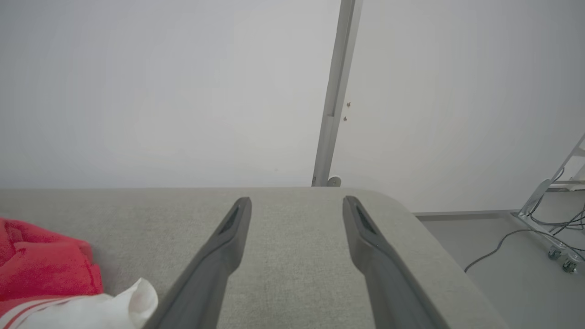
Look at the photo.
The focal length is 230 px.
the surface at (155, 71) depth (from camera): 43.0 centimeters.
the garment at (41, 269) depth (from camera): 17.7 centimeters.
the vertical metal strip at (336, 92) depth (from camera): 56.8 centimeters.
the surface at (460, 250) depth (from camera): 78.1 centimeters.
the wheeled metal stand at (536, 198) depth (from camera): 91.6 centimeters.
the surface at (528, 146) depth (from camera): 77.2 centimeters.
